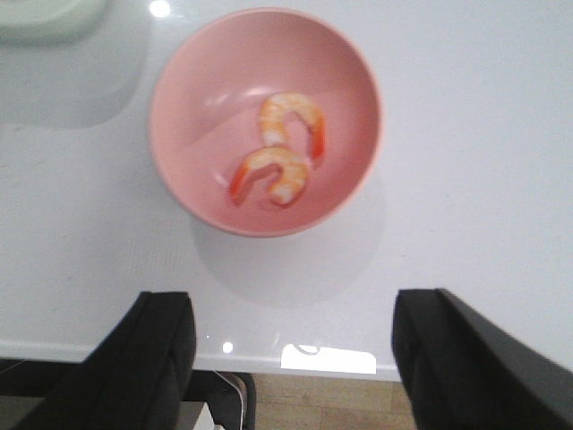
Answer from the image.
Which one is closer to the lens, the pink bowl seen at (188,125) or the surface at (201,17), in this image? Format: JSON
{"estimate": "pink bowl seen at (188,125)"}
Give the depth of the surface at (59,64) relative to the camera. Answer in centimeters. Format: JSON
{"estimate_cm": 31.5}
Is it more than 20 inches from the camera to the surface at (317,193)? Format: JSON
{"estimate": false}
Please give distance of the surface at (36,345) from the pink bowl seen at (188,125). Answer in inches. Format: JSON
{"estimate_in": 6.8}
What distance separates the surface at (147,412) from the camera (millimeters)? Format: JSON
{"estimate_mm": 82}
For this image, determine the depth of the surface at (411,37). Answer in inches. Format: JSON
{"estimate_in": 13.3}
